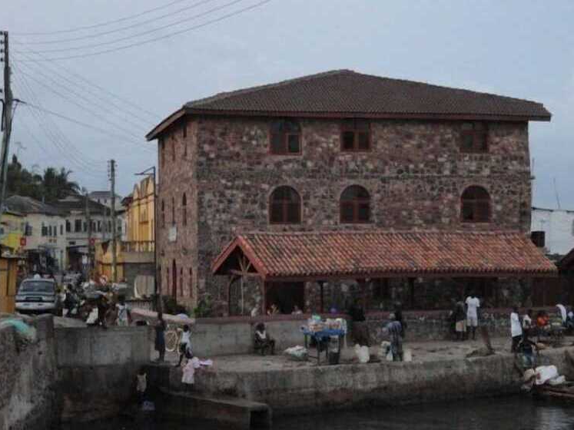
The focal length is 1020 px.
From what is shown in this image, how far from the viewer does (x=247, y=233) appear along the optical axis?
117 feet

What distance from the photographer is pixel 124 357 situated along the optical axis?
27.6 metres

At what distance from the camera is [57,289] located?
45.7 meters

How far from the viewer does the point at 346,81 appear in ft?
139

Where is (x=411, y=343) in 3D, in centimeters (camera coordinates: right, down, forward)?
(397, 410, 3247)

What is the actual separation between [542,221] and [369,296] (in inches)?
1032

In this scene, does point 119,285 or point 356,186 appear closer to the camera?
point 356,186

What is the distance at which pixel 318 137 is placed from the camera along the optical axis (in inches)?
1519

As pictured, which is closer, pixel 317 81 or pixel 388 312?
pixel 388 312

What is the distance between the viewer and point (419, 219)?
39.7 m

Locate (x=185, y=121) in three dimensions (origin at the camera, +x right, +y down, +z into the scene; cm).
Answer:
(-389, -358, 3909)

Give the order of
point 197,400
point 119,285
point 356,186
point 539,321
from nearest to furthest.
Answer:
point 197,400 → point 539,321 → point 356,186 → point 119,285

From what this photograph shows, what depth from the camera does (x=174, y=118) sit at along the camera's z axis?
39.3 m

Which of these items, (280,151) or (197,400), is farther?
(280,151)

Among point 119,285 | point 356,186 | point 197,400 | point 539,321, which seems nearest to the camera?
point 197,400

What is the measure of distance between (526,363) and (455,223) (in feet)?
35.3

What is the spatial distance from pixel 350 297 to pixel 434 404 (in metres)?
9.88

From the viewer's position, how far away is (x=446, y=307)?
3916 cm

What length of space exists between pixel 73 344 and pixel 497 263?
1668cm

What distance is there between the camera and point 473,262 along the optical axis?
36565 mm

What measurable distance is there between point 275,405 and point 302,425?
1019mm

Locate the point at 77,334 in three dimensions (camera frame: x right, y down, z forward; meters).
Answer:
(-5.58, 3.18, 27.11)

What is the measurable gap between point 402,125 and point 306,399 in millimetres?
15736
